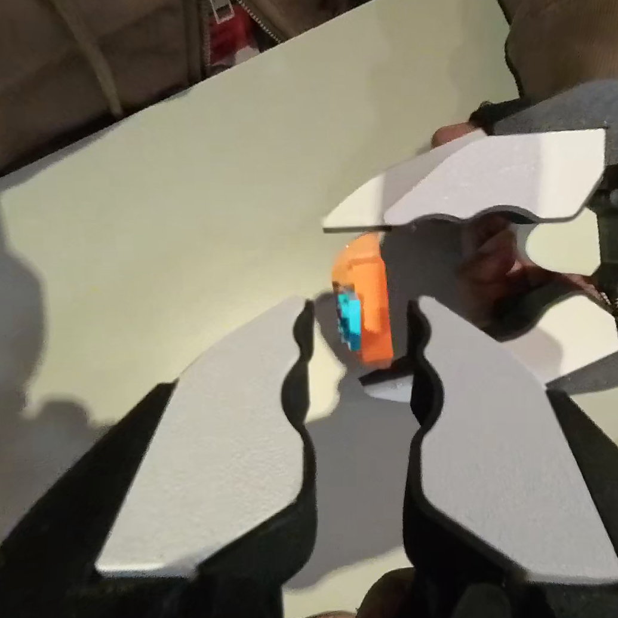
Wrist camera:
**Question:** Is the separation between the surface at [157, 558] and the camera under 130 mm? Reply YES or NO.
**Answer:** YES.

**Question:** Measured from the camera, is the surface at [430, 383] farther than the surface at [181, 313]? Reply YES or NO.
**Answer:** NO.

**Question:** How far is the surface at [560, 228] from me, looking through this camera (mm)?
**Answer:** 175

**Question:** How far away from the viewer does the surface at [86, 460] sit (mm)?
**Answer:** 81

